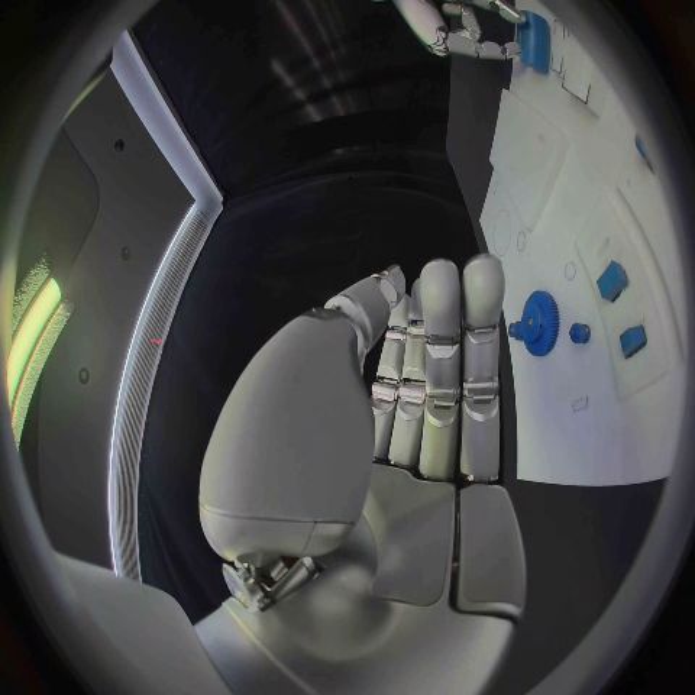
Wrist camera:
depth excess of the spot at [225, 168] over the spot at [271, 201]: 20 centimetres
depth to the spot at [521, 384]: 21 centimetres
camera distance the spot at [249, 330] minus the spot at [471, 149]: 40 centimetres
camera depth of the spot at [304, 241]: 78 centimetres
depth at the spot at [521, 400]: 20 centimetres
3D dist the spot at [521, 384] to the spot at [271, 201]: 134 centimetres
